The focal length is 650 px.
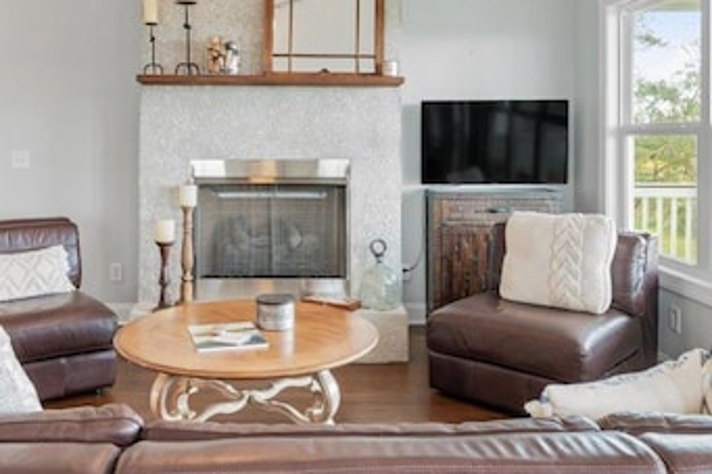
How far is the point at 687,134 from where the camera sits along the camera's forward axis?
3.56m

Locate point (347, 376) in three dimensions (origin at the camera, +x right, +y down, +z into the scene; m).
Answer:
(-0.06, 0.73, 3.58)

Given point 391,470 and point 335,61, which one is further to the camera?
point 335,61

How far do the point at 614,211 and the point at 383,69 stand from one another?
1688 millimetres

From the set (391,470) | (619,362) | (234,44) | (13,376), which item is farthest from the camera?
(234,44)

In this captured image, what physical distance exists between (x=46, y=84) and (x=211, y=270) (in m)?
1.67

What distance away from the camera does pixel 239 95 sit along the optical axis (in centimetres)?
383

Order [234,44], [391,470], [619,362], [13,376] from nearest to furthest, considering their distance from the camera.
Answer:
1. [391,470]
2. [13,376]
3. [619,362]
4. [234,44]

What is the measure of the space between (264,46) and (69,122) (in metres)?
1.44

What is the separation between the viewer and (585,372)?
111 inches

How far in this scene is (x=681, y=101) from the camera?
3.62 meters

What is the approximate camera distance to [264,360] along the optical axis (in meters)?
2.14

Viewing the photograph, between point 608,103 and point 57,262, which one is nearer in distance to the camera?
point 57,262

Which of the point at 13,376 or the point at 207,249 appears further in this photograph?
the point at 207,249

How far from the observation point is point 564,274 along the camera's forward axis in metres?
3.20

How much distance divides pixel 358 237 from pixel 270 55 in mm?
1230

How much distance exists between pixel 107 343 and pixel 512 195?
2552 mm

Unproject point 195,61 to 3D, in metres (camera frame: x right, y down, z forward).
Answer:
(-1.00, -1.09, 3.84)

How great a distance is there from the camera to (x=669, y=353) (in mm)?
3704

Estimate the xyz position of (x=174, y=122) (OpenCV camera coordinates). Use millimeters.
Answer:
(-1116, -707, 3823)

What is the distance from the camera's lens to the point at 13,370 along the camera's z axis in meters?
1.23

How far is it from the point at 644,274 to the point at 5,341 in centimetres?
287

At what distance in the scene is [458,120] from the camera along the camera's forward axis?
425cm
